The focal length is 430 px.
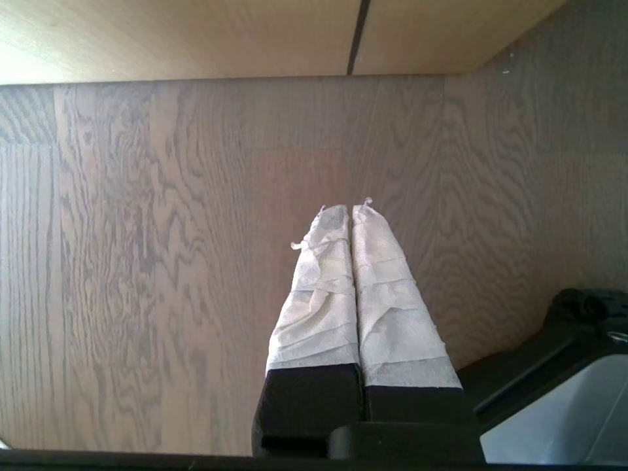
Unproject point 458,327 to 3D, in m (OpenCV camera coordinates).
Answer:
(0.196, 0.125, 0.580)

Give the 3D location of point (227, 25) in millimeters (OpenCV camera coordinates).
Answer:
(-71, -174, 353)

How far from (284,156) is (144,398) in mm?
392

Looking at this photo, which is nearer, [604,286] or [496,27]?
[496,27]

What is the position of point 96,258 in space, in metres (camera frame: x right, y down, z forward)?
(-0.295, 0.031, 0.570)

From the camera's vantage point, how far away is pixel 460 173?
0.556 m

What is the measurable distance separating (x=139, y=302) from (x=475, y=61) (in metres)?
0.516

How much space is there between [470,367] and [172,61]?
0.525 meters

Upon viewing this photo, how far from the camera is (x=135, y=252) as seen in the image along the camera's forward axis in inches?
22.39

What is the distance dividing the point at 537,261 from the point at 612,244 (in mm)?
99

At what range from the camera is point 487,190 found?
55.8 cm

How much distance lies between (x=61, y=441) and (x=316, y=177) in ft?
1.749

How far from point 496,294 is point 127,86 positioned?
0.555m

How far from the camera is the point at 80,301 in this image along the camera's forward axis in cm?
57.8

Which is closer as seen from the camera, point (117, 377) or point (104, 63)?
point (104, 63)

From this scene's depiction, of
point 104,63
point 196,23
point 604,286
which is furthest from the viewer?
point 604,286

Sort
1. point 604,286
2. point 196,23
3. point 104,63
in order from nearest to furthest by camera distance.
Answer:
point 196,23 → point 104,63 → point 604,286

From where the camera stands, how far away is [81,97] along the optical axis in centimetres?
54.6

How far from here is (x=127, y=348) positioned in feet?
1.920

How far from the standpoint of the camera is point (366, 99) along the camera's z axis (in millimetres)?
546

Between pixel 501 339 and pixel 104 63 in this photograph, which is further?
pixel 501 339

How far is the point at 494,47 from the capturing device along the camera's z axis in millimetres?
430

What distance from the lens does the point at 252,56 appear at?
0.440 m
